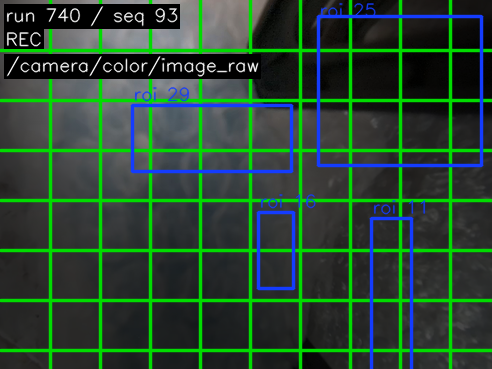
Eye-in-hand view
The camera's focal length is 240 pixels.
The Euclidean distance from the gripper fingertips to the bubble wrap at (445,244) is 0.08 m.
